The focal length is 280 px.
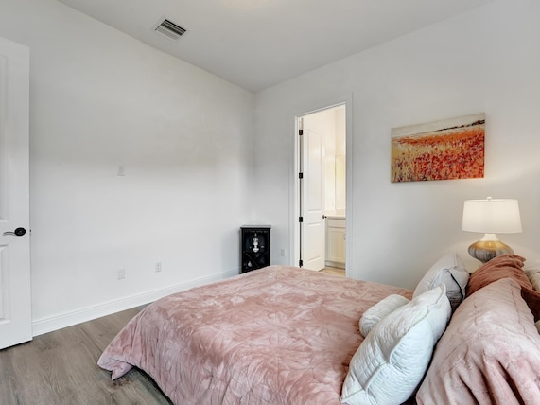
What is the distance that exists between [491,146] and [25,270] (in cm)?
394

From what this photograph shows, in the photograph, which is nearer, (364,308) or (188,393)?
(188,393)

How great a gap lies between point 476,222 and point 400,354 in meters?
1.69

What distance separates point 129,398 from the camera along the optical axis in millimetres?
1536

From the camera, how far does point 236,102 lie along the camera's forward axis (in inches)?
160

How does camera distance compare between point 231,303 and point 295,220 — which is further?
point 295,220

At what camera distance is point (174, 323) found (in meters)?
1.43

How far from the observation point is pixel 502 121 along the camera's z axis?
2.36 m

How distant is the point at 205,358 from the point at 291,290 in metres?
0.81

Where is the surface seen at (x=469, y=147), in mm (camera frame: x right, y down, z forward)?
(1753, -487, 2488)

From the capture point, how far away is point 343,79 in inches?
130

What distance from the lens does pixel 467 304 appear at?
106 cm

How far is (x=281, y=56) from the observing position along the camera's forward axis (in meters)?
3.28

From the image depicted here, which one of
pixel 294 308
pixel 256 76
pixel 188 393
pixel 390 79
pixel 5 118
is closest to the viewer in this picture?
pixel 188 393

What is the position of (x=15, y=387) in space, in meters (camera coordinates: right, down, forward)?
(-1.54, 1.12, 1.61)

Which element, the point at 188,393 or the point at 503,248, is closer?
the point at 188,393

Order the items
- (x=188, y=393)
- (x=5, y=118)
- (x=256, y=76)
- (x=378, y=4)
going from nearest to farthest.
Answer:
(x=188, y=393), (x=5, y=118), (x=378, y=4), (x=256, y=76)

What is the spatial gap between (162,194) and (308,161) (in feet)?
6.84

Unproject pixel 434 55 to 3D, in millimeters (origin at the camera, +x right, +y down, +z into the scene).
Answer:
(1570, -1407, 2691)

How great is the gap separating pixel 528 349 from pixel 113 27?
368cm

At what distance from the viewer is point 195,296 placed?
1691 millimetres

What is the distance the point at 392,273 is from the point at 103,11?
12.6 ft

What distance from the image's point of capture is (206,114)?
12.0 ft
